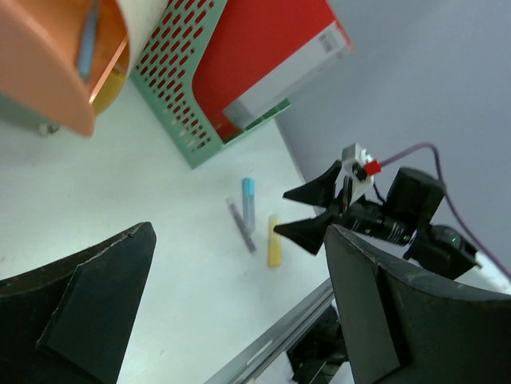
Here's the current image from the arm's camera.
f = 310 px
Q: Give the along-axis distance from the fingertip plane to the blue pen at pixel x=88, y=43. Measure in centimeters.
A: 19.9
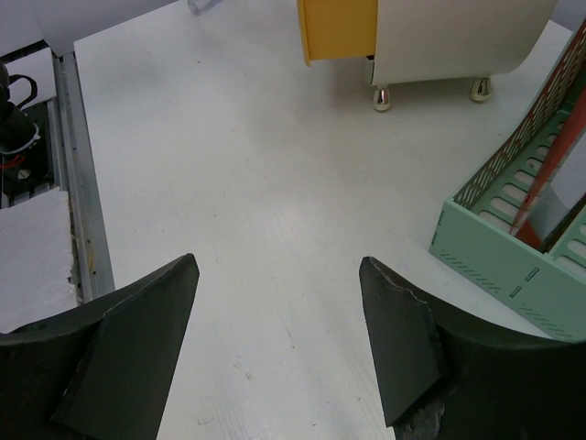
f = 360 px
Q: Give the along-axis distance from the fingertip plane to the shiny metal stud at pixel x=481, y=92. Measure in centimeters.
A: 33.3
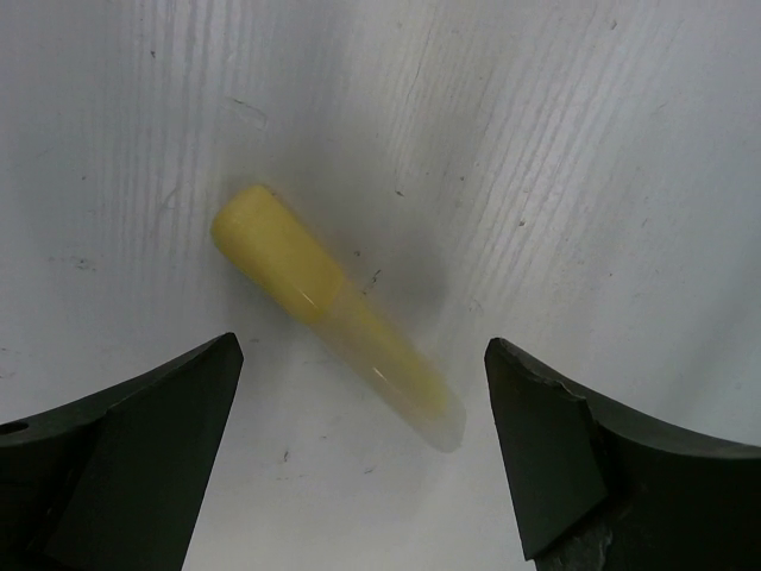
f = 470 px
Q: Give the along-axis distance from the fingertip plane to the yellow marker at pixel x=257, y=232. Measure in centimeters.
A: 1.5
